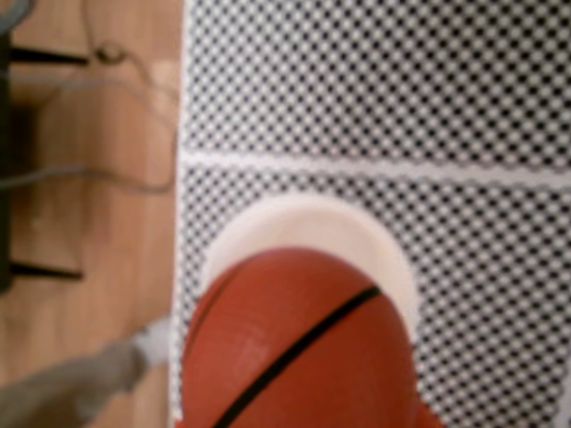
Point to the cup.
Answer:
[303, 228]

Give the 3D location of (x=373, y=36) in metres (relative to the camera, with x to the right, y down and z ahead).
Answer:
(0.057, -0.116, 0.198)

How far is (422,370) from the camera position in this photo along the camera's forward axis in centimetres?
21.7

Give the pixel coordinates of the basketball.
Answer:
(300,349)

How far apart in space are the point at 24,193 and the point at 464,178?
1333 mm

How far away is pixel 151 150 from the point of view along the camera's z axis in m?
0.925

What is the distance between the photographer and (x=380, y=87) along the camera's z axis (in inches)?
7.88

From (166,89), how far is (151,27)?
0.597 feet

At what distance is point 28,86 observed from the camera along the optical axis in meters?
1.016

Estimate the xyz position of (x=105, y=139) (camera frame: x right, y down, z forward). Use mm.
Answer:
(-550, -244, 960)

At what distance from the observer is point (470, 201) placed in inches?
7.82

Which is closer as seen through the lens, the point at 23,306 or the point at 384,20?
the point at 384,20

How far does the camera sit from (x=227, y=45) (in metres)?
0.220

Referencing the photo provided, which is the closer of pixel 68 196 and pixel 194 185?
pixel 194 185

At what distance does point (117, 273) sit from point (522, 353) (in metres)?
1.052

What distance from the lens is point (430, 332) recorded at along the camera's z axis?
0.213m

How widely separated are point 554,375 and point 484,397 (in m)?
0.046

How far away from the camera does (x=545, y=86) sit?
7.15 inches

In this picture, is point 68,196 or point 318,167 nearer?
point 318,167
